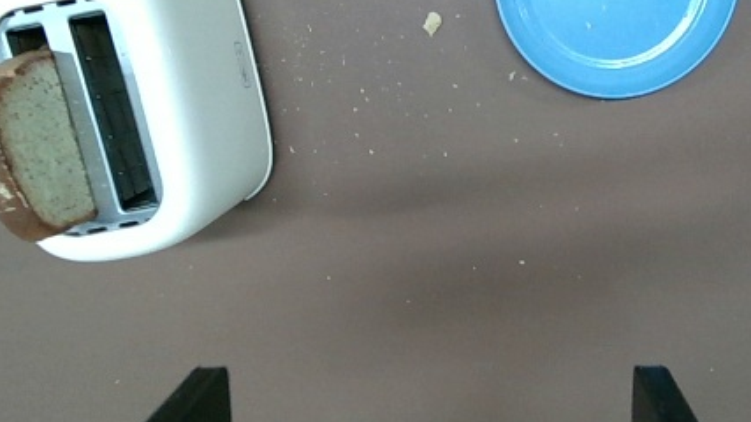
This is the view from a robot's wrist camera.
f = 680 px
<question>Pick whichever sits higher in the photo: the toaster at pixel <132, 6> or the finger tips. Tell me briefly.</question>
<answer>In the photo, the toaster at pixel <132, 6> appears higher than the finger tips.</answer>
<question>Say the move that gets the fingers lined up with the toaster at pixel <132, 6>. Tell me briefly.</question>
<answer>Just 205 mm to the left and 112 mm up.</answer>
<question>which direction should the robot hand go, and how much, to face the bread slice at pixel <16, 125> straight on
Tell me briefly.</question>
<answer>Approximately 251 mm to the left and 42 mm up.</answer>
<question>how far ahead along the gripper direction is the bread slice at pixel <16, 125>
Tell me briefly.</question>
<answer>That'd be 222 mm.</answer>
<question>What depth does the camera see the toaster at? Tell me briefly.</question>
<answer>423 mm or so.</answer>
